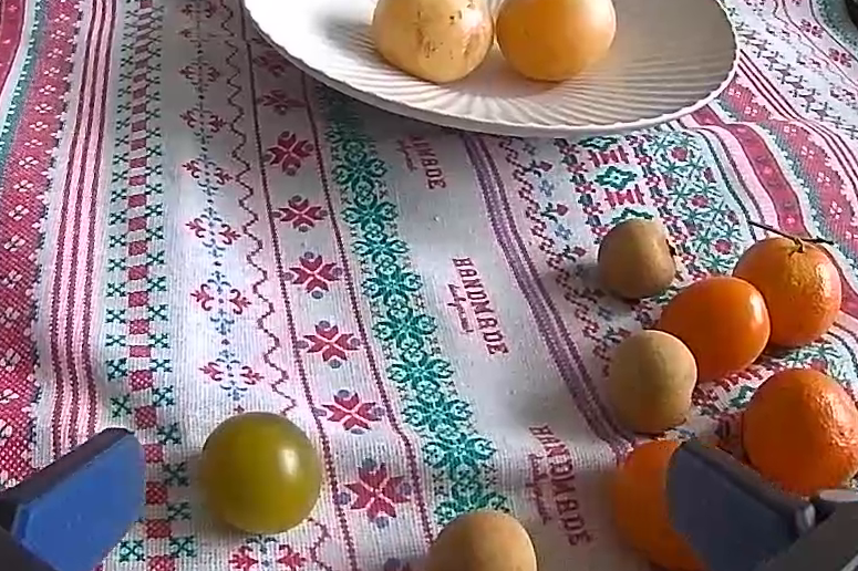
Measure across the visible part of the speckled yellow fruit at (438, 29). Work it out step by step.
Real size ≈ 4.8 cm
Edges: (374, 8), (490, 46)
Size in pixels = sqrt((490 - 374)^2 + (46 - 8)^2) = 122 px
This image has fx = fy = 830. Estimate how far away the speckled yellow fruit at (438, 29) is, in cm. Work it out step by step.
Depth = focal length * real size / size in pixels = 830 * 4.8 / 122 = 32.7 cm
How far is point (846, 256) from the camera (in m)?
0.285
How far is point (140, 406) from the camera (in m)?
0.209
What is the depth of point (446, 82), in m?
0.331
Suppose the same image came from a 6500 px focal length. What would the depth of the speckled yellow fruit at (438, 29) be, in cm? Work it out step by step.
Depth = focal length * real size / size in pixels = 6500 * 4.8 / 122 = 255.7 cm
